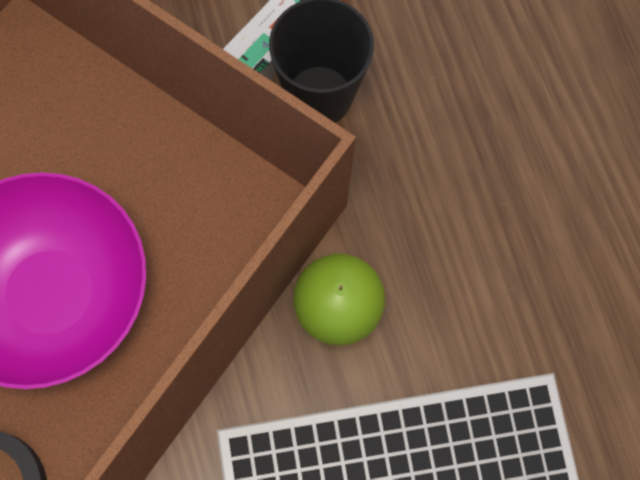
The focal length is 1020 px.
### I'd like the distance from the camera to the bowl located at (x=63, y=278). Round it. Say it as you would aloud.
ninety-three centimetres

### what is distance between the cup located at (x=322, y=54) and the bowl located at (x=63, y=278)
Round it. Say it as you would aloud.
thirty-two centimetres

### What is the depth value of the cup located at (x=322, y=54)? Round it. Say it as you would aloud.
ninety-eight centimetres

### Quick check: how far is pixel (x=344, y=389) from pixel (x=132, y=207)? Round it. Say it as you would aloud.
twenty-six centimetres

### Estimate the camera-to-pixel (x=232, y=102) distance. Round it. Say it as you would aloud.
eighty-nine centimetres

